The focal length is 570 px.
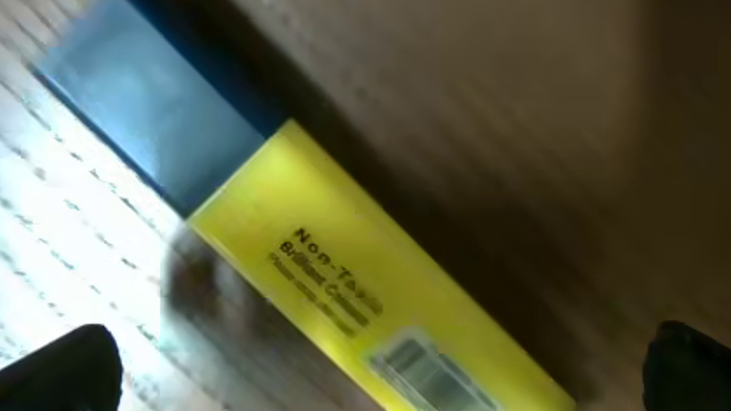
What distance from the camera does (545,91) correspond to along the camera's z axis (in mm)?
102

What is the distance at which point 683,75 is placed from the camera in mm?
101

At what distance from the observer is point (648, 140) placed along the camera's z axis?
104mm

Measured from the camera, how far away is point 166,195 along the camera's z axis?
0.303 ft

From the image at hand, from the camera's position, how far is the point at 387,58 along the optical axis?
0.100 metres

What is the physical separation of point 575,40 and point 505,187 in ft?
0.097

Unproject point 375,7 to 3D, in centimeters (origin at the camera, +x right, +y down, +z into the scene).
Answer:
(0.2, -3.5, 9.8)

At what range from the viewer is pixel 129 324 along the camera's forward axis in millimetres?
116

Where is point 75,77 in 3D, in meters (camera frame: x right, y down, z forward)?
(-0.045, -0.020, 0.087)

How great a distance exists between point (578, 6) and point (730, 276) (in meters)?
0.061

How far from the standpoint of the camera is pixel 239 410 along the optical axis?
0.120 m

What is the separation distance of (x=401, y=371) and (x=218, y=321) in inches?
1.54

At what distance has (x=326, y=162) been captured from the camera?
0.093 m

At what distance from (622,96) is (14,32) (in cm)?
11.1

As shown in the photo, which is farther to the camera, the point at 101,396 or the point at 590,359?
the point at 590,359

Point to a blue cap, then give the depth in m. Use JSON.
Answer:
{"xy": [164, 93], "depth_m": 0.087}

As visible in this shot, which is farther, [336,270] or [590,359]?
[590,359]
